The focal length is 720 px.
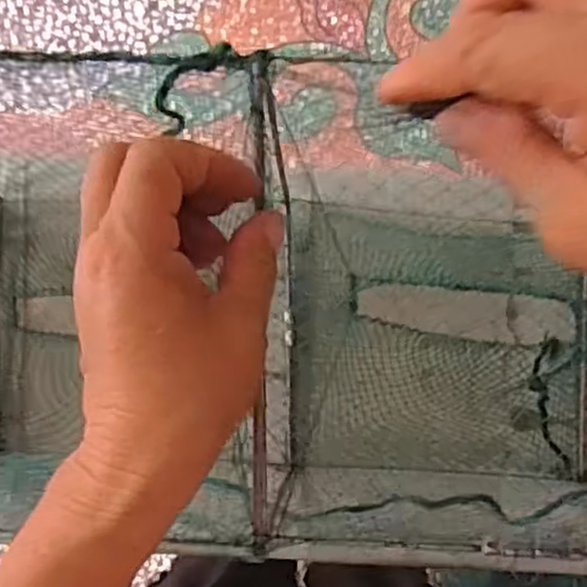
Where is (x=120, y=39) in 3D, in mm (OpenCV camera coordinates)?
(-299, -430, 1323)

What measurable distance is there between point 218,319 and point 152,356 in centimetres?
2.6

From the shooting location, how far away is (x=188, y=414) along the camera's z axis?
0.226 meters

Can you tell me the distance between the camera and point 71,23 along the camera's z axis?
4.320ft

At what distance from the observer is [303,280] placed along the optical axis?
1.811 ft

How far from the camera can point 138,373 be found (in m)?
0.223

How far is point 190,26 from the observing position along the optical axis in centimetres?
131.3

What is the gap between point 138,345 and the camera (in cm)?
22.4

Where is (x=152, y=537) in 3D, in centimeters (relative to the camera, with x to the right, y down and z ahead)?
(-4.6, 8.2, 23.1)

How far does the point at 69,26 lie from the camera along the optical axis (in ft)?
4.318

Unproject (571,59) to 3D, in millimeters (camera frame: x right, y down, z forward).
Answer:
(67, -54, 178)

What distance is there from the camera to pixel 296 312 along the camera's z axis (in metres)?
0.548

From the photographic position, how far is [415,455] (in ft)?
1.762
